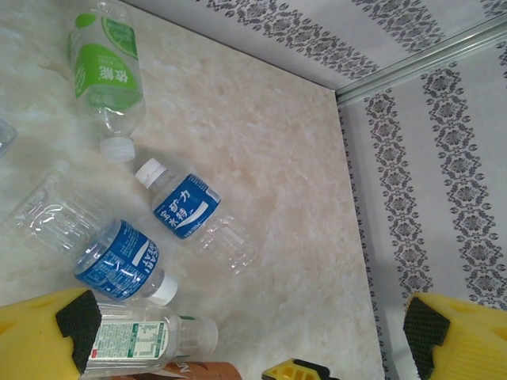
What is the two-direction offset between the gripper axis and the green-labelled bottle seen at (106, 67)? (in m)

Approximately 0.137 m to the left and 0.050 m up.

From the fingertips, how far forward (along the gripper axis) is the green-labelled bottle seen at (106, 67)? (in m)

Close to 0.245 m.

